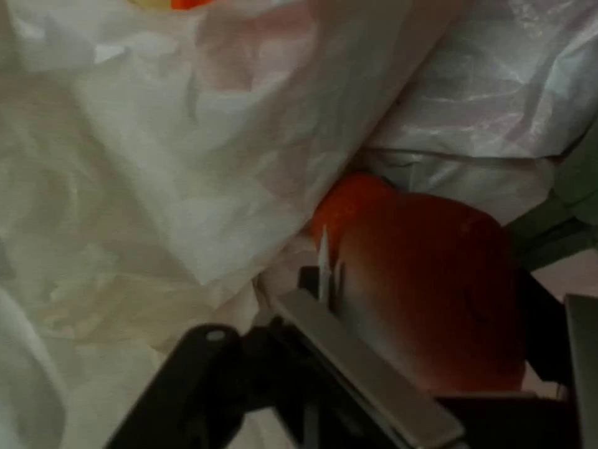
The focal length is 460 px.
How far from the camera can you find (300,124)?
0.586 feet

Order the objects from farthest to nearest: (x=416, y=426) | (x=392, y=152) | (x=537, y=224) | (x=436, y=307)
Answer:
(x=392, y=152)
(x=537, y=224)
(x=436, y=307)
(x=416, y=426)

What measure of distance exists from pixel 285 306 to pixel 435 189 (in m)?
0.124

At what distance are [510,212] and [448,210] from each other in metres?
0.084

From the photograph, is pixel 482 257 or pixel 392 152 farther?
pixel 392 152

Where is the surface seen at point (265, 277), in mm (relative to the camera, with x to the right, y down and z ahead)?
(-21, 34, 293)

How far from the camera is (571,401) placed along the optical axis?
3.44 inches

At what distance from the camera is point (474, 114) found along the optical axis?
0.604 feet

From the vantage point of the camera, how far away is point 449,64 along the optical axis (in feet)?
0.587

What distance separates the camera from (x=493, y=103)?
180mm

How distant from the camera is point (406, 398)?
0.081 meters

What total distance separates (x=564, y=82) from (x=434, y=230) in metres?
0.084

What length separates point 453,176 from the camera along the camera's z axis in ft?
0.690

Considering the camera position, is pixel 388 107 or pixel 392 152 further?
pixel 392 152

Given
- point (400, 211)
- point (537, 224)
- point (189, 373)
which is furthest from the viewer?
point (537, 224)

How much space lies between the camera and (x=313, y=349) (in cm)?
10.3

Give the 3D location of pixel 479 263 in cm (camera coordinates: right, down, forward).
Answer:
(5.4, 1.2, 13.3)

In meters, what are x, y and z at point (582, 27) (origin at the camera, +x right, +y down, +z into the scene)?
(0.100, -0.069, 0.155)

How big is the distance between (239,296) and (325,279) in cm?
15.2

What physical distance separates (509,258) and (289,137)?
9.4cm

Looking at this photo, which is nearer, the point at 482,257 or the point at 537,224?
the point at 482,257

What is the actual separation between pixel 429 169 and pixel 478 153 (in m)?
0.027

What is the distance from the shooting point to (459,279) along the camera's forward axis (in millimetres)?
130
